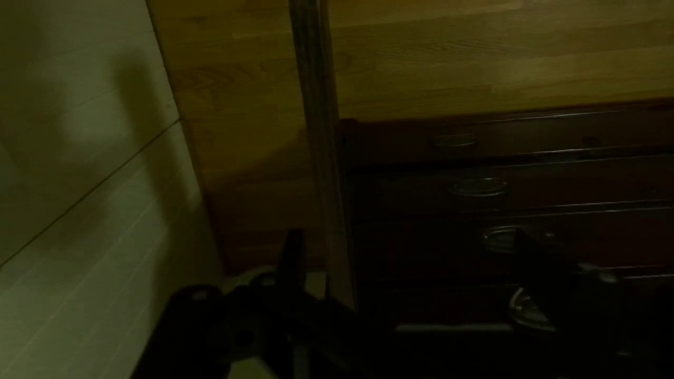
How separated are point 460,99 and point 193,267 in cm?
85.7

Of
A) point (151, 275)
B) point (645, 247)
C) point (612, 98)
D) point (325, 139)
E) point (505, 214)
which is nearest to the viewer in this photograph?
point (325, 139)

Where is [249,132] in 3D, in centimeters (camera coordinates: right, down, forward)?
(-24.7, -16.5, 108.2)

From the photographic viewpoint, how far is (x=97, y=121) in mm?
749

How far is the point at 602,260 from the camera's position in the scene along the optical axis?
0.47 m

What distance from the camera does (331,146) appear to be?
262mm

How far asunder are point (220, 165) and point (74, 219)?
487 millimetres

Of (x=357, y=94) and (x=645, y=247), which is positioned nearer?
(x=645, y=247)

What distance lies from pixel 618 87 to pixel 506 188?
2.034 ft

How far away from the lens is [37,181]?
0.61m

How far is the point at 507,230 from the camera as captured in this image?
52.8 cm

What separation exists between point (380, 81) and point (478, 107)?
10.60 inches

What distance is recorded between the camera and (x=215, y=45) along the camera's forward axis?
97.2cm

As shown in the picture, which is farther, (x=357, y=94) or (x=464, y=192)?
(x=357, y=94)

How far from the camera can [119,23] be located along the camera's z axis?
0.83m

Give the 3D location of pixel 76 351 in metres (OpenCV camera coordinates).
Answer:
(-0.445, 0.274, 0.659)

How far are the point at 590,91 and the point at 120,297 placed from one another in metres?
1.20

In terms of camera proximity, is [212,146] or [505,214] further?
[212,146]

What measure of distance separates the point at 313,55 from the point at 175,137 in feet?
2.94

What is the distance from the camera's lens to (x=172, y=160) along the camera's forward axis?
3.307ft

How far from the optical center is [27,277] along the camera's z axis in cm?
58.0

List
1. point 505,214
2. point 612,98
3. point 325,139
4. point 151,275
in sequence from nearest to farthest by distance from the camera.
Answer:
point 325,139 → point 505,214 → point 151,275 → point 612,98

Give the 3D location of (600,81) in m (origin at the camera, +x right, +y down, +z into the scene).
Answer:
(0.666, -0.281, 0.982)
